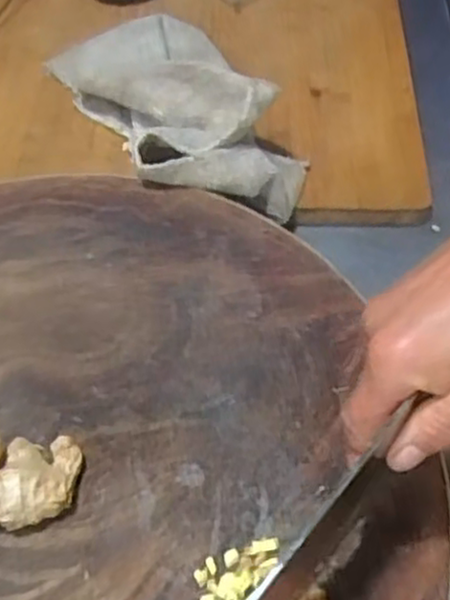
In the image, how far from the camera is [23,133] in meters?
0.67

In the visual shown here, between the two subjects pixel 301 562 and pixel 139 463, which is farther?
pixel 139 463

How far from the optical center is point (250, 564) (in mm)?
388

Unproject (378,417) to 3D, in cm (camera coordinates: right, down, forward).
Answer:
(6.5, 4.9, 30.8)

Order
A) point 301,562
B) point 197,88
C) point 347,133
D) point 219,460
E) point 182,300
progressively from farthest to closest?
1. point 347,133
2. point 197,88
3. point 182,300
4. point 219,460
5. point 301,562

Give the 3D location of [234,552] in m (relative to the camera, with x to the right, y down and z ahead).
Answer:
(0.005, 0.135, 0.393)

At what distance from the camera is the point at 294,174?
612 millimetres

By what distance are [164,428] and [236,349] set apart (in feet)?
0.23

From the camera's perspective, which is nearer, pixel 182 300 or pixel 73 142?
pixel 182 300

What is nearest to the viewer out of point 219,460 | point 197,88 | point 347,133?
point 219,460

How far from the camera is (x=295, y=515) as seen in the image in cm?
40.9

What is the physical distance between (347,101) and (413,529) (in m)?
0.44

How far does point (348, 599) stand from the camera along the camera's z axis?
14.89 inches

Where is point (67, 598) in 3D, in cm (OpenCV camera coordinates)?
(-8.3, 15.6, 38.7)

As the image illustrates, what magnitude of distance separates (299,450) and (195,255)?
0.525ft

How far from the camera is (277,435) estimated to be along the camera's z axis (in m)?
0.44

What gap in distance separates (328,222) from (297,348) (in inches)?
7.32

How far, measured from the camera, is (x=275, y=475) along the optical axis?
423 mm

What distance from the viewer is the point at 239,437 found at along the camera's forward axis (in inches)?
17.20

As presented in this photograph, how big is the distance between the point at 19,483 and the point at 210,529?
4.18 inches

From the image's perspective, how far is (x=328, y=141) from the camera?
2.191 ft

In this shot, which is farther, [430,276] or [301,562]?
[301,562]

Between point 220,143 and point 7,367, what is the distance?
0.23 meters
